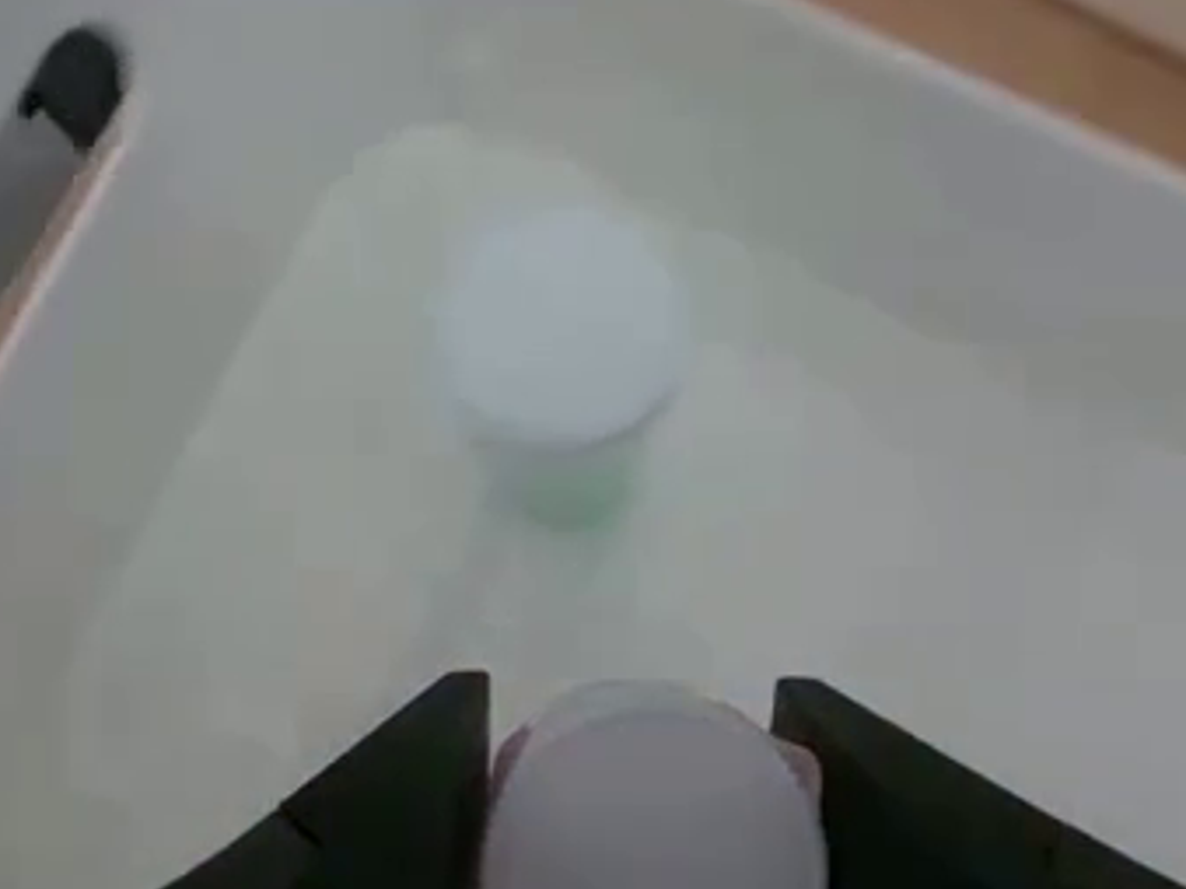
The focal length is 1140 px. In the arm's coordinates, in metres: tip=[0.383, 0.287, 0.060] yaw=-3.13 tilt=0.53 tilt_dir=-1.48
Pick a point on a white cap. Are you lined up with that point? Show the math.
White cap: pixel (652, 866)
Spot straight below the gripper: (635, 734)
Offset right in the image ≈ 0.000 m
Offset up in the image ≈ -0.010 m
Image right, in the arm's axes = (cos(yaw), sin(yaw)) = (cos(-3.13), sin(-3.13)) = (-1.000, -0.012)
Image up, in the arm's axes = (-sin(yaw), cos(yaw)) = (0.012, -1.000)
Move = offset right × image right + offset up × image up = 0.000 × (-1.000, -0.012) + (-0.010) × (0.012, -1.000) = (0.000, 0.010) m
Target = tip + move = (0.383, 0.287) + (0.000, 0.010) = (0.383, 0.297) m
Length of the move = √(0.000² + 0.010²) = 0.010 m
Lined up (within 0.02 m)? 0.010 < 0.02, so yes
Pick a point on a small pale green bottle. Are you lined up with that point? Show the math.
Small pale green bottle: pixel (565, 337)
Spot straight below the gripper: (635, 734)
Offset right in the image ≈ -0.007 m
Offset up in the image ≈ 0.039 m
Image right, in the arm's axes = (cos(yaw), sin(yaw)) = (cos(-3.13), sin(-3.13)) = (-1.000, -0.012)
Image up, in the arm's axes = (-sin(yaw), cos(yaw)) = (0.012, -1.000)
Move = offset right × image right + offset up × image up = -0.007 × (-1.000, -0.012) + 0.039 × (0.012, -1.000) = (0.007, -0.039) m
Target = tip + move = (0.383, 0.287) + (0.007, -0.039) = (0.390, 0.248) m
Length of the move = √(0.007² + (-0.039)²) = 0.040 m
Lined up (within 0.02 m)? 0.040 ≥ 0.02, so no
